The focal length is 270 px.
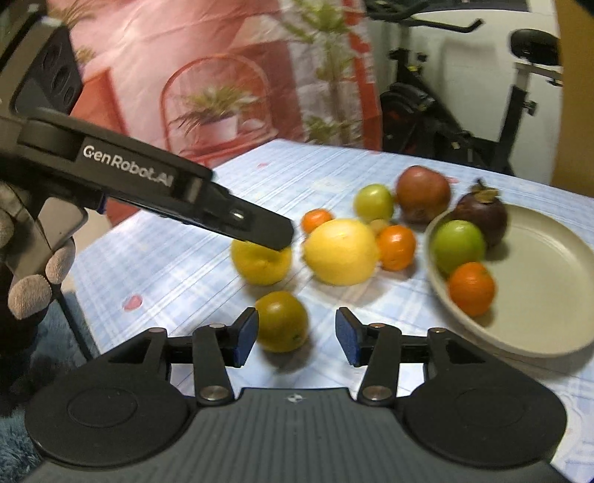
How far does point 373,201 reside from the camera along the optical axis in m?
0.283

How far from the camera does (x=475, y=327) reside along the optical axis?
15.4cm

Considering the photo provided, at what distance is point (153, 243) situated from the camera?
37.1cm

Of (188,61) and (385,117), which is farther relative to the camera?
(385,117)

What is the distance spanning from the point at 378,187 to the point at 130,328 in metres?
0.301

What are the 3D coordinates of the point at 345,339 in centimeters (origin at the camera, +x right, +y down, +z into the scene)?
(2.2, 4.1, 11.7)

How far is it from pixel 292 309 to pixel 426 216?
185mm

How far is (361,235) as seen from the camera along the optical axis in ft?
0.694

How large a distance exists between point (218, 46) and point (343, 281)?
980 millimetres

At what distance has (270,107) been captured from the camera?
3.232 feet

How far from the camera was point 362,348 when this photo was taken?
0.097 m

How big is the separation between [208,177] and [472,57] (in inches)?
57.77

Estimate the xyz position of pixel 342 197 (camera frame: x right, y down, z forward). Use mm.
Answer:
(66, -67, 380)

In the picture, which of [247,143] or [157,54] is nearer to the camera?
[157,54]

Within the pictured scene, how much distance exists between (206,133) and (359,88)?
2.260 ft

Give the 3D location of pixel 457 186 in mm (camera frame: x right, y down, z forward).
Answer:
(242, -88, 360)

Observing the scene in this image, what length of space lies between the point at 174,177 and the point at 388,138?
1.420m

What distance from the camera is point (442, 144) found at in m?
1.062

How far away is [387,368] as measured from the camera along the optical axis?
0.072 metres

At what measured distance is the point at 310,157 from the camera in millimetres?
546

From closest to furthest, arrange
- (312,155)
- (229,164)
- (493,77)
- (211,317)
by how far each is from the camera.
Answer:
(211,317), (312,155), (229,164), (493,77)

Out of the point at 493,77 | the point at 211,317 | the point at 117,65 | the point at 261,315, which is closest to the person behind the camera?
the point at 261,315

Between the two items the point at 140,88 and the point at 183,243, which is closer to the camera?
the point at 183,243
